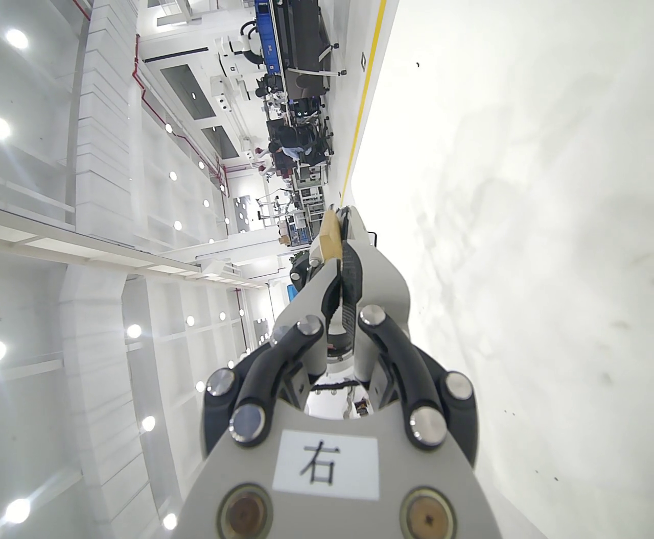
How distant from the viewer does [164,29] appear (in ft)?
12.608

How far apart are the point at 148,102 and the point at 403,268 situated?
602.0cm

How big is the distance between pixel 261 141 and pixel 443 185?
6.553 m

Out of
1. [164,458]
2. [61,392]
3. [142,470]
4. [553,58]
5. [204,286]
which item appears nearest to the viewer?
[553,58]

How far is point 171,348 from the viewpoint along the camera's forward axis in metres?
4.158

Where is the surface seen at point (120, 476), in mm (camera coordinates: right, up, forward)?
(-2406, -2607, 2609)

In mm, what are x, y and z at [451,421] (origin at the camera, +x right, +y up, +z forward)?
(34, -44, 63)

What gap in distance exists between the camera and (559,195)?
5.70 inches

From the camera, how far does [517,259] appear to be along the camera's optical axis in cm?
19.0

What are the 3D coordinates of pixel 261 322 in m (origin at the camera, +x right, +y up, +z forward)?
(-1.669, -1.762, 6.554)

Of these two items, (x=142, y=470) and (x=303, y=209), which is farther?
(x=303, y=209)

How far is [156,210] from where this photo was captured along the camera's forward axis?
4.484 m

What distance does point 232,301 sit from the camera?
6.466 m

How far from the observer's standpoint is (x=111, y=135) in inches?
131.93

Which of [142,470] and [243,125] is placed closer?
[142,470]

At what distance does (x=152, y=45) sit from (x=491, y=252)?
6.074m

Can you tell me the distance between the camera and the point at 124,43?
11.728 feet

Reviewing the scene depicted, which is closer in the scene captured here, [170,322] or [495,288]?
[495,288]

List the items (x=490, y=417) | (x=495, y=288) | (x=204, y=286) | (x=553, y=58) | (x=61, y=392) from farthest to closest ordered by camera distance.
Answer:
(x=204, y=286), (x=61, y=392), (x=490, y=417), (x=495, y=288), (x=553, y=58)

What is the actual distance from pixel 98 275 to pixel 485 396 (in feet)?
13.265

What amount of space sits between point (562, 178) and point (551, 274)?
2.59 inches

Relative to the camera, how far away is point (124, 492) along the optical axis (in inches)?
101.98

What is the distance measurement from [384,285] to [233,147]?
22.904 ft
